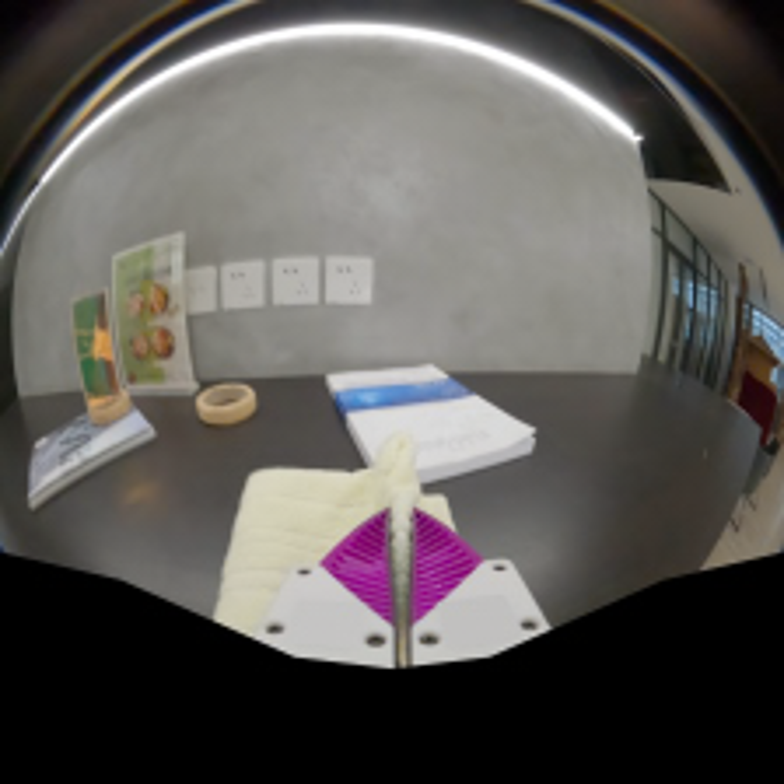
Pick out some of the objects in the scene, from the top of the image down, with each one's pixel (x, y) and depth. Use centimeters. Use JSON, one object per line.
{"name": "white wall socket", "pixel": [348, 278], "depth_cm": 53.8}
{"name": "white wall socket", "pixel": [295, 281], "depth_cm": 52.1}
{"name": "white wall socket", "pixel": [243, 285], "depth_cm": 50.1}
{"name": "white wall socket", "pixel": [201, 285], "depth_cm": 48.1}
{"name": "magazine", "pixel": [148, 295], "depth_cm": 41.7}
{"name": "beige tape roll", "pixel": [222, 404], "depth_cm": 45.2}
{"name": "white paper stack", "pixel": [456, 432], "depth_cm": 37.9}

